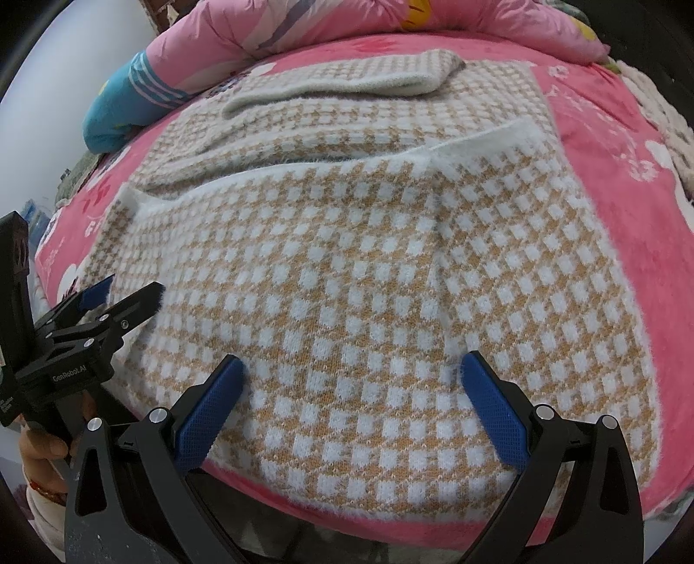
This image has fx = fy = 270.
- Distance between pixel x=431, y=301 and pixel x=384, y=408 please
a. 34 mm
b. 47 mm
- b
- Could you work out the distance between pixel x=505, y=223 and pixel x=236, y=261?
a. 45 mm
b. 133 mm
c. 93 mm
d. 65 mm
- b
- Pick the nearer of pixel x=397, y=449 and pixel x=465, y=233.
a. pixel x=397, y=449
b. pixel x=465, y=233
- a
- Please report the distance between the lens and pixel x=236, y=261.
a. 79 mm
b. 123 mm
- b
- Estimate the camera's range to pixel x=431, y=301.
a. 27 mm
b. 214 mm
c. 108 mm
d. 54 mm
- c
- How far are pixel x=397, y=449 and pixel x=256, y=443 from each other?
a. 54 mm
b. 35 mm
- a
